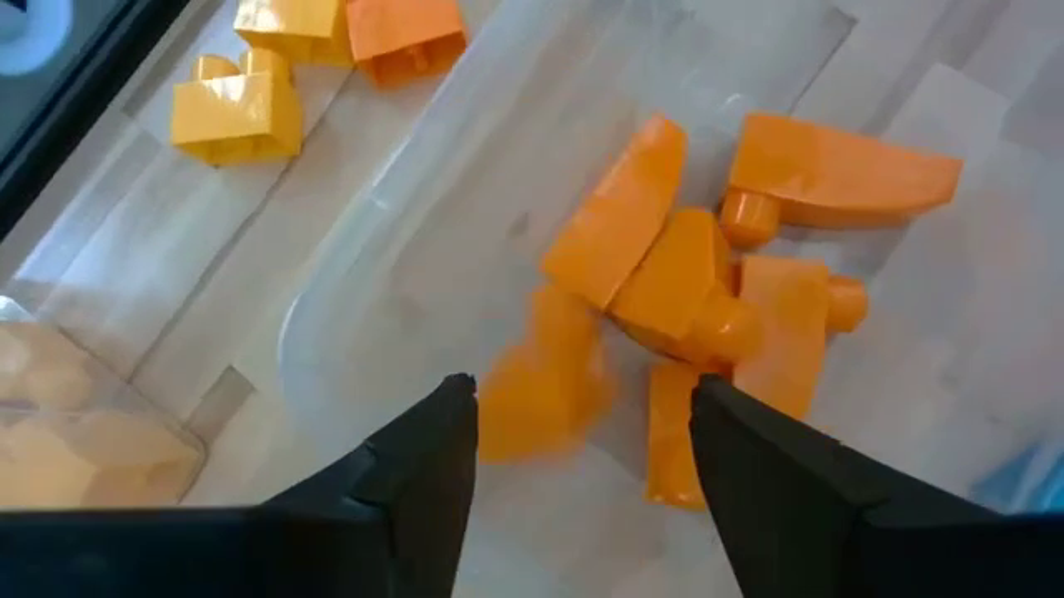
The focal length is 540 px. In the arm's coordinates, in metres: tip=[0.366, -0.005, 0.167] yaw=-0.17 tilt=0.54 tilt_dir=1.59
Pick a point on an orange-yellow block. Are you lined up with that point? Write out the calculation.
Orange-yellow block: pixel (549, 382)
Spot straight below the gripper: (595, 400)
Offset right in the image ≈ -0.020 m
Offset up in the image ≈ 0.008 m
Image right, in the arm's axes = (cos(yaw), sin(yaw)) = (cos(-0.17), sin(-0.17)) = (0.986, -0.169)
Image up, in the arm's axes = (-sin(yaw), cos(yaw)) = (0.169, 0.986)
Move = offset right × image right + offset up × image up = -0.020 × (0.986, -0.169) + 0.008 × (0.169, 0.986) = (-0.018, 0.011) m
New position = tip + move = (0.366, -0.005) + (-0.018, 0.011) = (0.348, 0.006) m
Length of the move = √((-0.018)² + 0.011²) = 0.021 m
Lined up (within 0.02 m)? 0.021 ≥ 0.02, so no
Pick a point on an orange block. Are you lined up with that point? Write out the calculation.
Orange block: pixel (596, 251)
Spot straight below the gripper: (595, 400)
Offset right in the image ≈ 0.002 m
Offset up in the image ≈ 0.069 m
Image right, in the arm's axes = (cos(yaw), sin(yaw)) = (cos(-0.17), sin(-0.17)) = (0.986, -0.169)
Image up, in the arm's axes = (-sin(yaw), cos(yaw)) = (0.169, 0.986)
Move = offset right × image right + offset up × image up = 0.002 × (0.986, -0.169) + 0.069 × (0.169, 0.986) = (0.014, 0.068) m
New position = tip + move = (0.366, -0.005) + (0.014, 0.068) = (0.380, 0.063) m
Length of the move = √(0.014² + 0.068²) = 0.069 m
Lined up (within 0.02 m)? 0.069 ≥ 0.02, so no
